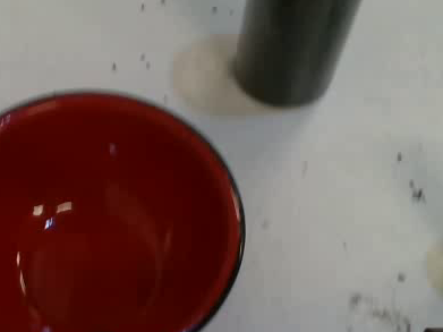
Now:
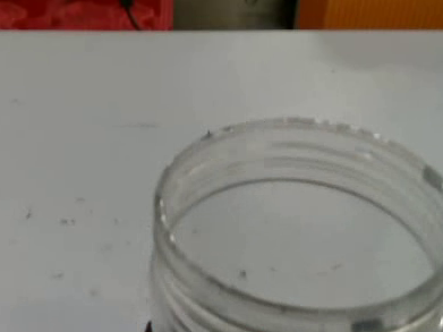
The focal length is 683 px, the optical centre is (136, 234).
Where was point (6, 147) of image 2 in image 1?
out of view
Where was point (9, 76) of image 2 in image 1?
out of view
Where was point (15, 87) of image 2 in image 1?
out of view
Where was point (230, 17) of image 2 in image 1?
out of view
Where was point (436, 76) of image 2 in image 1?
out of view
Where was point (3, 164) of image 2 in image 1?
out of view
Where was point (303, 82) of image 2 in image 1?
out of view
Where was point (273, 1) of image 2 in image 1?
out of view
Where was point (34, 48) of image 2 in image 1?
out of view
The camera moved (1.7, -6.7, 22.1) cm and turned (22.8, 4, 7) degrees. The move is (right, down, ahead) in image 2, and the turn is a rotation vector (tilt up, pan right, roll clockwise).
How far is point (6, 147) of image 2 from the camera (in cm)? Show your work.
Match in image 1: out of view, so can't triangulate
Estimated depth: about 49.2 cm
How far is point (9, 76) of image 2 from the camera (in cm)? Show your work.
Match in image 1: out of view, so can't triangulate
Estimated depth: about 57.9 cm
